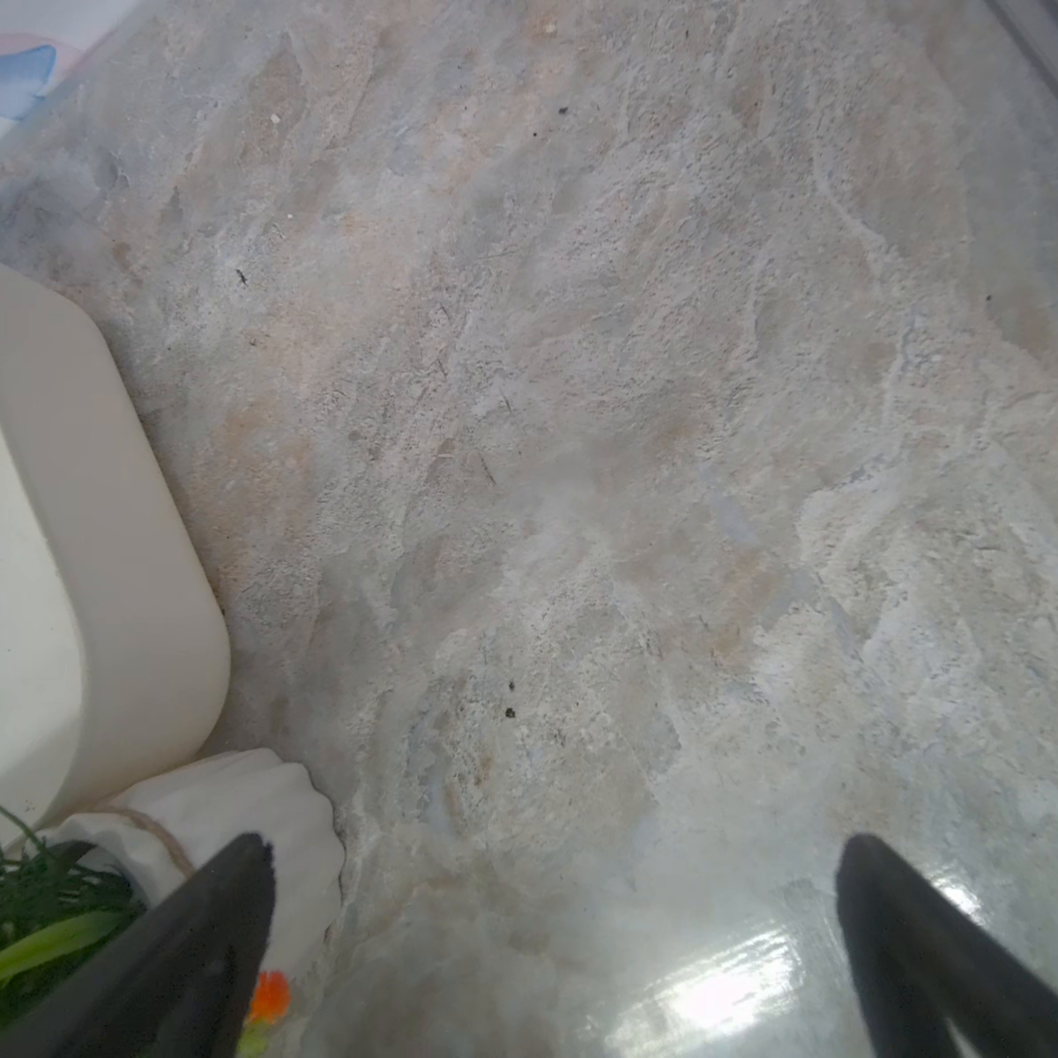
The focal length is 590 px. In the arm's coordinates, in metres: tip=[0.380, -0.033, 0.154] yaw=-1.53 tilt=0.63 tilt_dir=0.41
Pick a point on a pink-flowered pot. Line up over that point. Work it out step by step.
Pink-flowered pot: at (266, 795)
Where the gripper would land: (664, 711)
Offset right in the image ≈ -0.162 m
Offset up in the image ≈ -0.034 m
Image right, in the arm's axes = (cos(yaw), sin(yaw)) = (cos(-1.53), sin(-1.53)) = (0.041, -0.999)
Image up, in the arm's axes = (-sin(yaw), cos(yaw)) = (0.999, 0.041)
Move = offset right · image right + offset up · image up = -0.162 · (0.041, -0.999) + (-0.034) · (0.999, 0.041) = (-0.041, 0.160) m
New position = tip + move = (0.380, -0.033) + (-0.041, 0.160) = (0.339, 0.127) m
Distance to move = √((-0.041)² + 0.160²) = 0.165 m
Lined up before the move (within 0.02 m)? 0.165 ≥ 0.02, so no
